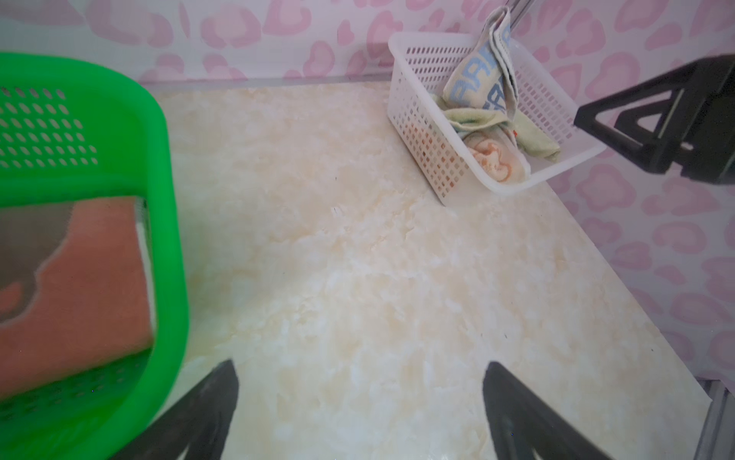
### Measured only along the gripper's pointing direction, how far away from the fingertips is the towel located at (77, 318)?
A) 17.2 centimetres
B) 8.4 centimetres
B

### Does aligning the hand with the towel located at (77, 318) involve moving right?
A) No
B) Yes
A

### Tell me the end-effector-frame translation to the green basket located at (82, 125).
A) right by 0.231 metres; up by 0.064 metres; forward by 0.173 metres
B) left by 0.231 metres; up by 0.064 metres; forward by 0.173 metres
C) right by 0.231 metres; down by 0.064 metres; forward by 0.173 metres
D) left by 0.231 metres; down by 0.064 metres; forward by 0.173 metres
B

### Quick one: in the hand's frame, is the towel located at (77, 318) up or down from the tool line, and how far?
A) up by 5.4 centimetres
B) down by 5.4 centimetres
B

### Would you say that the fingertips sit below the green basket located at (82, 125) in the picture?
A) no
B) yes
B

